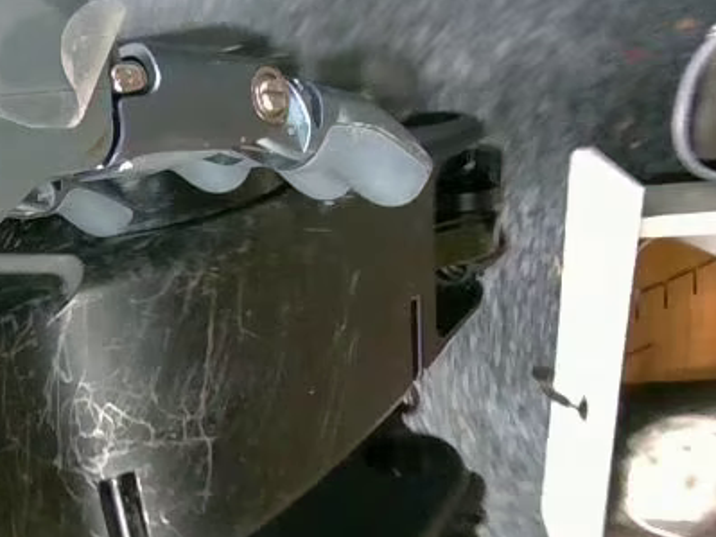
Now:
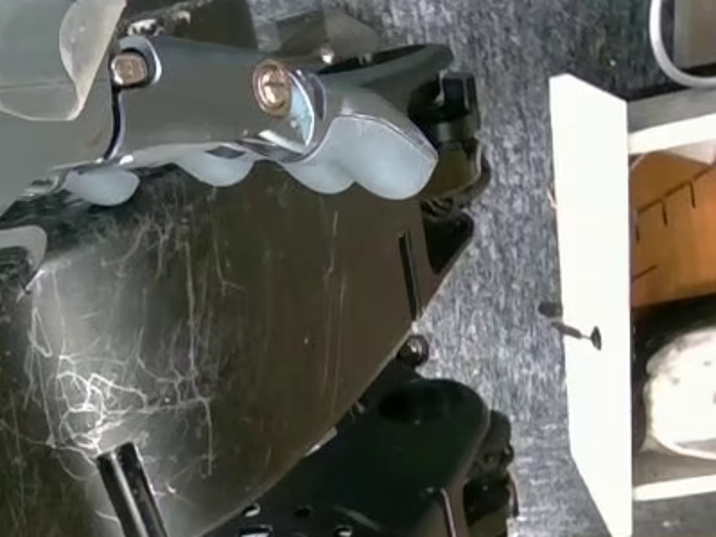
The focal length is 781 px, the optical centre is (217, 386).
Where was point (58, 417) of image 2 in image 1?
[68, 440]
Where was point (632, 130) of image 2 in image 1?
[646, 213]
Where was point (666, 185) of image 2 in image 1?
[671, 270]
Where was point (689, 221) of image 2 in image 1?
[688, 307]
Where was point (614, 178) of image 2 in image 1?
[621, 255]
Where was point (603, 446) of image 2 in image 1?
[575, 512]
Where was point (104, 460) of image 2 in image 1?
[106, 485]
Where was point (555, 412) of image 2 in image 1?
[533, 472]
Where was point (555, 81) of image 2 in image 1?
[577, 153]
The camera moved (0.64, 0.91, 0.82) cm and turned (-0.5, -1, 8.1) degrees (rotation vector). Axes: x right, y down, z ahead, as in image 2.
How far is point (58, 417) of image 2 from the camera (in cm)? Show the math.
In image 1: (68, 440)
Lens distortion: small
Corrected for the turn = (68, 440) rotated by (0.5, 1, -8.1) degrees = (91, 452)
Parallax in y = 452 - 417 = 35 px
Pixels from centre = 452 - 386 = 66 px
Depth = (focal length * move down - pixels from centre * move ahead) / parallax = (781 * 0.91 - 66 * 0.82) / 35 = (710.71 - 54.12) / 35 = 656.59 / 35 = 18.8 cm
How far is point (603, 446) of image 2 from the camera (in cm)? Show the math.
In image 1: (575, 512)
Lens distortion: small
Corrected for the turn = (575, 512) rotated by (0.5, 1, -8.1) degrees = (605, 453)
Parallax in y = 453 - 446 = 7 px, too small to triangulate
Depth by eye ~ 73.9 cm
